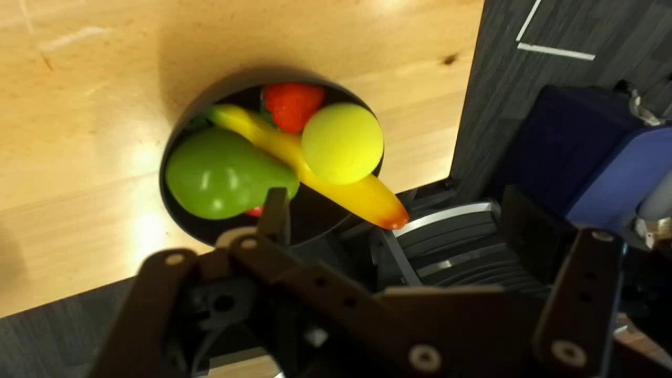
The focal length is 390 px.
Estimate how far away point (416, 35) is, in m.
0.332
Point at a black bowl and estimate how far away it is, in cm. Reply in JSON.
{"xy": [315, 218], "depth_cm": 34.6}
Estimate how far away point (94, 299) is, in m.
1.631
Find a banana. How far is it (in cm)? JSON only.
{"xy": [285, 149], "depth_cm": 30.5}
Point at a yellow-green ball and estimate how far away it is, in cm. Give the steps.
Pixel: (344, 143)
Edge pixels: (304, 156), (382, 130)
Size in the image = √((382 - 304)² + (156 - 130)²) = 82 px
Real size ≈ 6.2 cm
Distance from the camera = focal length × real size / size in the image = 390 × 6.2 / 82 = 29.5 cm
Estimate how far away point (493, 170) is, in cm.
215.9
